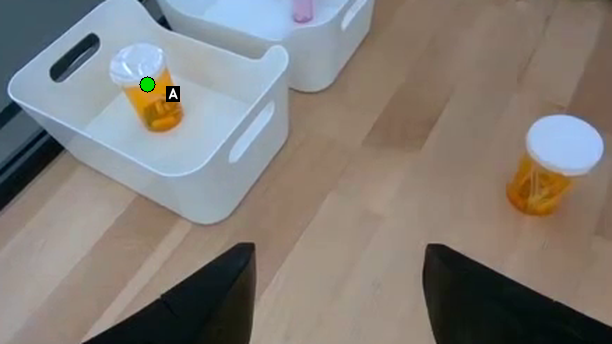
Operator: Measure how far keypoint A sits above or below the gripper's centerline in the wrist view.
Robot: 0.013 m up
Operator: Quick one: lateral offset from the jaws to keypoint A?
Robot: 0.131 m to the left
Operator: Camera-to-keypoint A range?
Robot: approximately 0.361 m
